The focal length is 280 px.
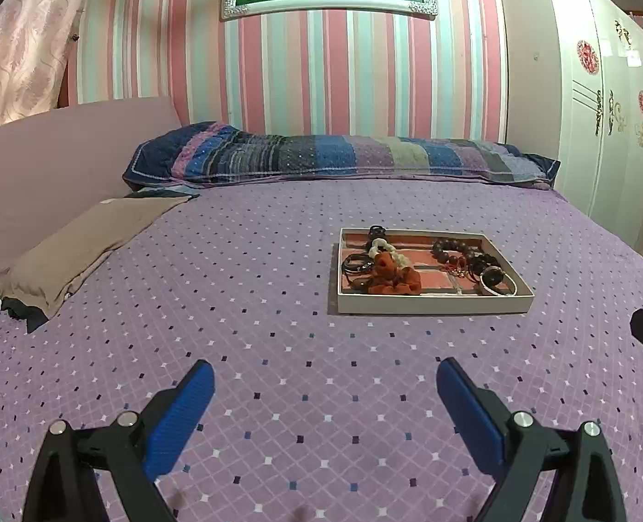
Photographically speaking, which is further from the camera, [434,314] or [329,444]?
[434,314]

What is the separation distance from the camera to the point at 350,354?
0.338 m

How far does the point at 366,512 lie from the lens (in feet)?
0.548

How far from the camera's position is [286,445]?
22.9cm

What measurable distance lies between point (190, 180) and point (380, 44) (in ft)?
4.595

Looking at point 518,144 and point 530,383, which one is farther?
point 518,144

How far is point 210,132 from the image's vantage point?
4.735 feet

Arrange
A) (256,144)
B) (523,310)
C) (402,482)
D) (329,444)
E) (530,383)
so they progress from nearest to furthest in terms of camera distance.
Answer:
(402,482)
(329,444)
(530,383)
(523,310)
(256,144)

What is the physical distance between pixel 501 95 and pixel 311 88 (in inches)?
51.74

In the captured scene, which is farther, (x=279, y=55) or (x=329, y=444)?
(x=279, y=55)

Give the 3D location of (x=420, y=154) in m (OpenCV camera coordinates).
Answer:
(0.438, -0.479, 1.151)

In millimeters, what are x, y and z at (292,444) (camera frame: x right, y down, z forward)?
(-28, 175, 230)

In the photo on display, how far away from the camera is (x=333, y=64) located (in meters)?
1.466

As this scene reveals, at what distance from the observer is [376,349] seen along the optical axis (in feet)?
1.129

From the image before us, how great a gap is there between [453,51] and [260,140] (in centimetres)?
140.4

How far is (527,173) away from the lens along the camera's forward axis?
115.9cm

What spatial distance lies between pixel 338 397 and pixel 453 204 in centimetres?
80.7

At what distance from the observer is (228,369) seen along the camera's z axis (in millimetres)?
316

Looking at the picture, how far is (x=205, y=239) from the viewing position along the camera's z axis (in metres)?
0.669

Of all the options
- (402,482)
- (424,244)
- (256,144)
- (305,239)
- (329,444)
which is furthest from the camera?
(256,144)

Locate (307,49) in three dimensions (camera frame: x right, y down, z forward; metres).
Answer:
(-0.088, -1.333, 1.416)

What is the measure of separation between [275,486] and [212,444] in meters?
0.079

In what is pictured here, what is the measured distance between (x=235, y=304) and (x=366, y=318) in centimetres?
20.5
